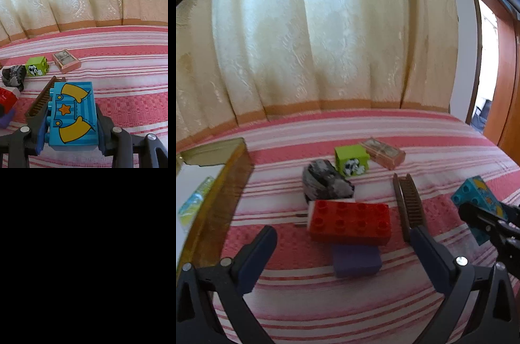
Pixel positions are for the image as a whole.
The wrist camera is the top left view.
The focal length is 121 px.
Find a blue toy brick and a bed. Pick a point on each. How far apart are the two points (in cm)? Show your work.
Blue toy brick: at (74, 112), depth ~ 9.5 cm
Bed: at (156, 97), depth ~ 14.8 cm
Difference in the image plane ~ 13.0 cm
Depth difference = 14.8 - 9.5 = 5.3 cm
Distance = sqrt(difference in the image plane**2 + depth difference**2) = sqrt(13.0**2 + 5.3**2) = 14.0 cm
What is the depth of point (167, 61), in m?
0.205
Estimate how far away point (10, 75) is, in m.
0.222
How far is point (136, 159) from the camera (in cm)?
9.2
